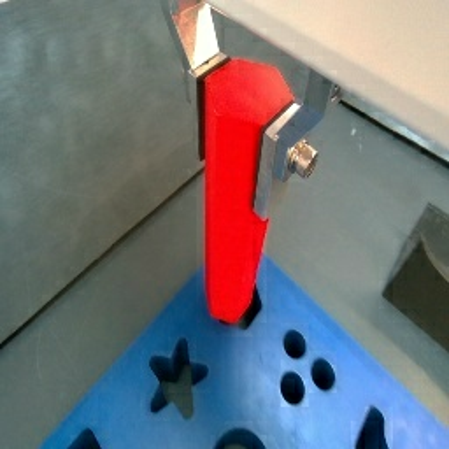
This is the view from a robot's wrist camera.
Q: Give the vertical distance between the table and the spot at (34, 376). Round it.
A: ~0 centimetres.
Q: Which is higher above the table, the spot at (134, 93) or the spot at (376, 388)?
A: The spot at (134, 93).
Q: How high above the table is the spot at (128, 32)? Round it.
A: ~12 centimetres.
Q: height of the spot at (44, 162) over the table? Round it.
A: ~8 centimetres.
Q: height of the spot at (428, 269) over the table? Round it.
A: ~6 centimetres.
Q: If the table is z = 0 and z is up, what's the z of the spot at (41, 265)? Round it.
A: ~2 centimetres.
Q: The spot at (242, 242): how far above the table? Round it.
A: ~14 centimetres.
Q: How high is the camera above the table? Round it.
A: ~26 centimetres.
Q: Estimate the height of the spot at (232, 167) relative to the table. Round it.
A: ~18 centimetres.
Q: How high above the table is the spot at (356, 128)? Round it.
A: ~0 centimetres.
